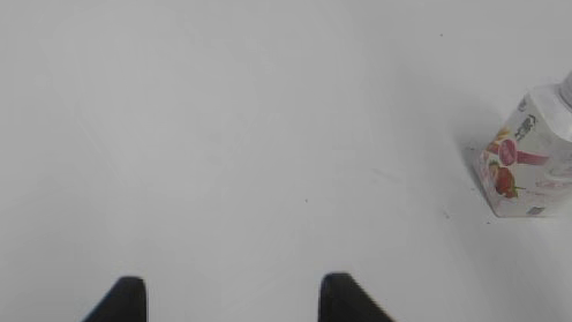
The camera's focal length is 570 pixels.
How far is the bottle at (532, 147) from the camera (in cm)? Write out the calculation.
Real size: about 9.3 cm
Endpoints: (532, 89), (532, 215)
Apparent size = 215 - 89 = 126 px
Distance from the camera = focal length * real size / apparent size = 570 * 9.3 / 126 = 42.1 cm
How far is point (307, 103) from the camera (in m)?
0.501
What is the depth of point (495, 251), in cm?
40.2
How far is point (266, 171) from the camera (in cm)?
44.3
